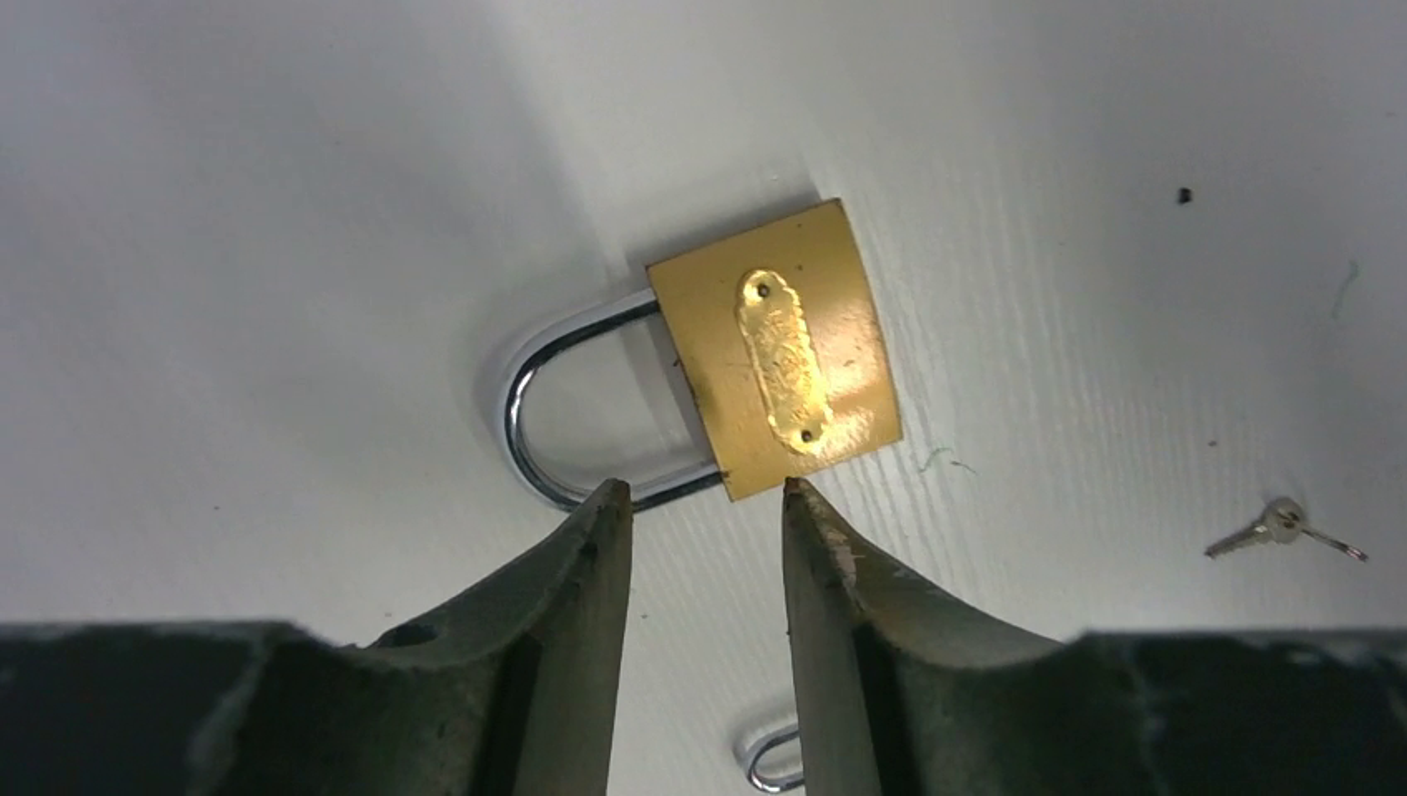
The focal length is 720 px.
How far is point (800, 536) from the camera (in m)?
0.11
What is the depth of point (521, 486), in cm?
19.4
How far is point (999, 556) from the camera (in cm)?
22.4
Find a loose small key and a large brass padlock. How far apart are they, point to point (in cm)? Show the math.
Loose small key: at (1278, 528), depth ≈ 23.7 cm
Large brass padlock: at (777, 349), depth ≈ 17.4 cm
Offset across the image ≈ 18.1 cm
Depth offset = 23.7 - 17.4 = 6.3 cm
Distance = sqrt(offset across the image^2 + depth offset^2) = sqrt(18.1^2 + 6.3^2) = 19.2 cm
